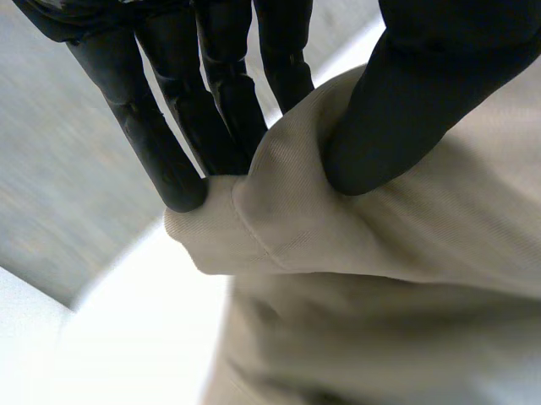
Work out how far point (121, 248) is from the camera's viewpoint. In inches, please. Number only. 25.5
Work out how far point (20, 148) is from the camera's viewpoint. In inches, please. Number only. 21.5
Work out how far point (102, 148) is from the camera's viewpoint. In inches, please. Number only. 23.3
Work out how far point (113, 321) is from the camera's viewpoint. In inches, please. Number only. 19.1
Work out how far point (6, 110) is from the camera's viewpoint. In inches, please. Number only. 20.7
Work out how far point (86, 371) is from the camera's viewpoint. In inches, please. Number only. 16.8
